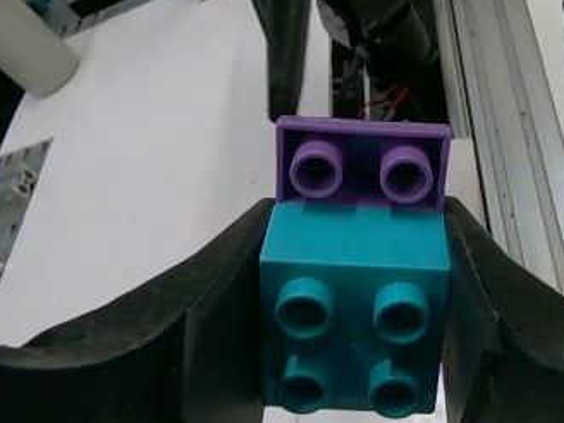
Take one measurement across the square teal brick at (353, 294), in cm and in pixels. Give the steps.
Physical size ≈ 3.5 cm
Edges: (349, 408), (357, 207)
Apparent size = sqrt((357 - 349)^2 + (408 - 207)^2) = 201 px
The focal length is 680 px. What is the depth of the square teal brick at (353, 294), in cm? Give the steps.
Depth = focal length * physical size / apparent size = 680 * 3.5 / 201 = 11.8 cm
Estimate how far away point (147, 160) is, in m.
0.709
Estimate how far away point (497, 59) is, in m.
0.592
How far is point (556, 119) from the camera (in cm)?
52.2
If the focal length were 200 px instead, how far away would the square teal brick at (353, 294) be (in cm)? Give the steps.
Depth = focal length * physical size / apparent size = 200 * 3.5 / 201 = 3.5 cm
